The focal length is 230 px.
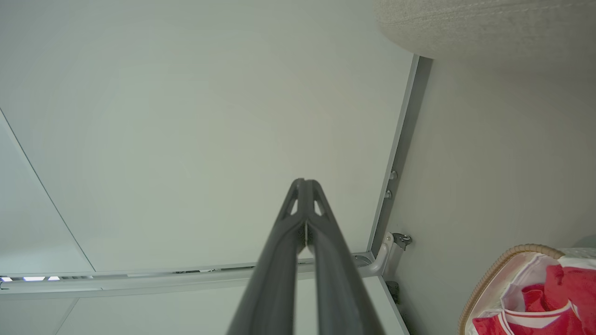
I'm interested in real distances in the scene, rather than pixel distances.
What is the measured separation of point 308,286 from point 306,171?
0.46 metres

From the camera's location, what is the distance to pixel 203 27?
57.7cm

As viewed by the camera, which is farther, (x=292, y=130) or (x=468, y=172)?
(x=292, y=130)

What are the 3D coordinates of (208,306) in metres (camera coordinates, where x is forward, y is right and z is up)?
(0.830, -0.334, -0.453)

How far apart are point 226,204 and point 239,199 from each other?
0.05 meters

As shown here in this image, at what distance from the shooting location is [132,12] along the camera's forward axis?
0.53 meters

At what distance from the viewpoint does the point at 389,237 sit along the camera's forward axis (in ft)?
3.00

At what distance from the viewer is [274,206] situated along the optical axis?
89.8 cm

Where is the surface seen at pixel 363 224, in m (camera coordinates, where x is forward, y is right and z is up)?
(1.033, 0.291, -0.183)

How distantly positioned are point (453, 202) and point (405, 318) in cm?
58.1

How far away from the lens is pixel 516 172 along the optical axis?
475 millimetres

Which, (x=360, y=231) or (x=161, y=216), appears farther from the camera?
(x=360, y=231)

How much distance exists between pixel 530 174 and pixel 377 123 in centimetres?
43.2

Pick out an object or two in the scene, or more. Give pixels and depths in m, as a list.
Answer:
- clothing (540, 302): 0.338 m

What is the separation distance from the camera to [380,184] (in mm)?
921

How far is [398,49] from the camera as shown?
2.143 feet

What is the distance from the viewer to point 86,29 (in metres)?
0.52

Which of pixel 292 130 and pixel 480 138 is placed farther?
pixel 292 130
